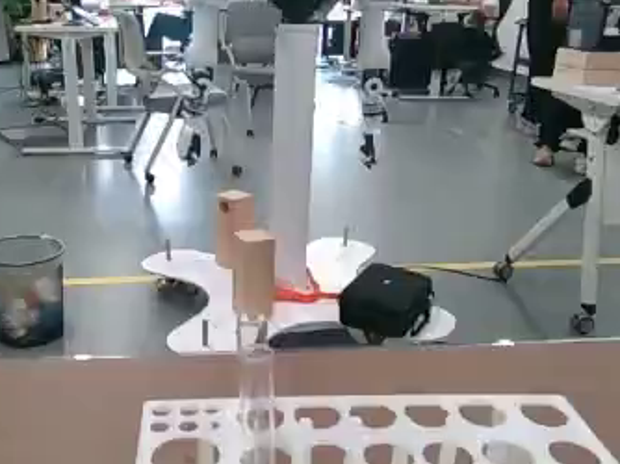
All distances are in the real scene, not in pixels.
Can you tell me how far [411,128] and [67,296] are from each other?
353.7cm

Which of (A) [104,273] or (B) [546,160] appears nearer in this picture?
(A) [104,273]

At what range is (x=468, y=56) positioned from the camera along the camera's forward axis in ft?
22.224

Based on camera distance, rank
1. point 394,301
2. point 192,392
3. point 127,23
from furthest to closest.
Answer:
point 127,23 > point 394,301 > point 192,392

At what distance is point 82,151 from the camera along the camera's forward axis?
439.7 cm

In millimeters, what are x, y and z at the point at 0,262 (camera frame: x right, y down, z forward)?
(-899, 87, 2017)

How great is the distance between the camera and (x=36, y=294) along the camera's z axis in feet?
6.827

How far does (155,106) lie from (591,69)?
2.270 m

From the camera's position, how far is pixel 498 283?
275.5 cm

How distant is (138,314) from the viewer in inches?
91.24

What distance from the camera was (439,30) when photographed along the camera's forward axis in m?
6.627

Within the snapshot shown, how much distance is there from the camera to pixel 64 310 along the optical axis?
2326 mm

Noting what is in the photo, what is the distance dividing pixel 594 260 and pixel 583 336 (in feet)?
0.809

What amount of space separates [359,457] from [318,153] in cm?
435.5

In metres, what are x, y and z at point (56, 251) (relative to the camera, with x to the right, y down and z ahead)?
(-0.776, 0.059, 2.144)

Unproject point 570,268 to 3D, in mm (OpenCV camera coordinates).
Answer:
(1027, 150, 2942)

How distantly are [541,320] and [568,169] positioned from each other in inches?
90.46

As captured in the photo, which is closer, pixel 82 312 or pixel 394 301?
pixel 394 301

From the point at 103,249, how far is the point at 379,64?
1.391m

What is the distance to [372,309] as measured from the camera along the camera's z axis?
1.996m

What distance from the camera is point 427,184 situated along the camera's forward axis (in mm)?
4017

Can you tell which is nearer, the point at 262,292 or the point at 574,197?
the point at 262,292

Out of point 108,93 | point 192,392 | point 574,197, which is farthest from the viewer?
point 108,93
